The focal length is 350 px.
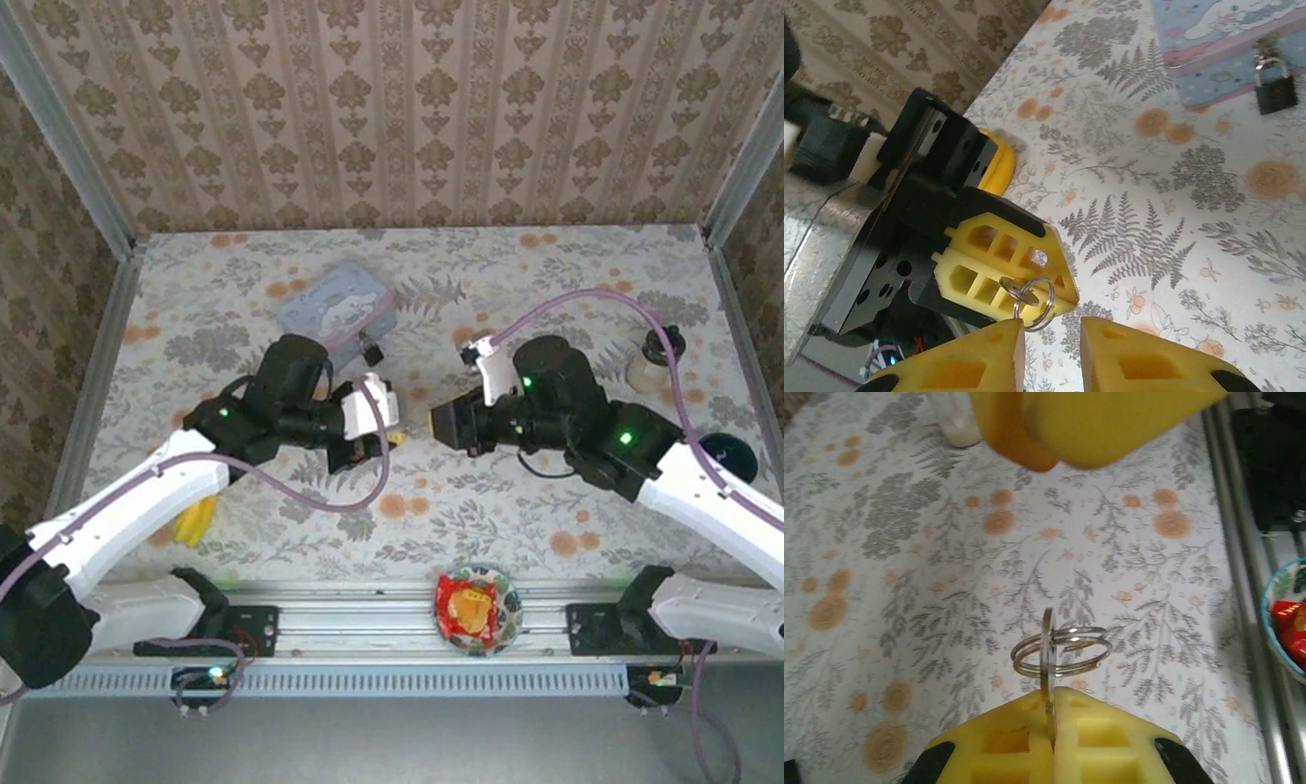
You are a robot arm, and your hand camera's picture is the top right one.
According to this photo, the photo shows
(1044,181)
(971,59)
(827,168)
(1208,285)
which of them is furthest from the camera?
(971,59)

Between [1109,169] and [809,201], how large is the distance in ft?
1.22

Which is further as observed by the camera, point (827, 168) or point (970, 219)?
point (970, 219)

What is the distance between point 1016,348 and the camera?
7.5cm

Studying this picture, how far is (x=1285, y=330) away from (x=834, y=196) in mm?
316

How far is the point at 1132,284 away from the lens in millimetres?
345

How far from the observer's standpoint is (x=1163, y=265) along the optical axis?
13.24 inches

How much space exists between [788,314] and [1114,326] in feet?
0.24

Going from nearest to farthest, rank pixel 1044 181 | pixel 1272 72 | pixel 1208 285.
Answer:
pixel 1208 285 < pixel 1272 72 < pixel 1044 181

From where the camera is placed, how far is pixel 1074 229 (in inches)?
16.15

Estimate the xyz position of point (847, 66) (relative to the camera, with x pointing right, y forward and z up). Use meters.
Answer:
(-0.329, 0.582, 0.216)

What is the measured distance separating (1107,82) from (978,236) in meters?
0.40

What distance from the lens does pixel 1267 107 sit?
33.4 cm

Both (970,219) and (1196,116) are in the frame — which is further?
(1196,116)

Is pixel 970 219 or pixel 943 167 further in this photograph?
pixel 943 167

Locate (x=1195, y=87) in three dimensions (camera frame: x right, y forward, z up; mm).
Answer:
(158, 362, 113)

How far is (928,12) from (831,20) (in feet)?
0.51

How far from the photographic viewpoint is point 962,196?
0.448 ft

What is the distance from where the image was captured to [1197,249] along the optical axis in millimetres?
325

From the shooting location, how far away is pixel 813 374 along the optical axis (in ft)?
1.85

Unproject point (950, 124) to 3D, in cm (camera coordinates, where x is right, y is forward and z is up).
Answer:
(-4.3, 16.0, 3.3)

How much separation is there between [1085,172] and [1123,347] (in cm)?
37.4

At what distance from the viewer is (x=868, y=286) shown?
137 millimetres
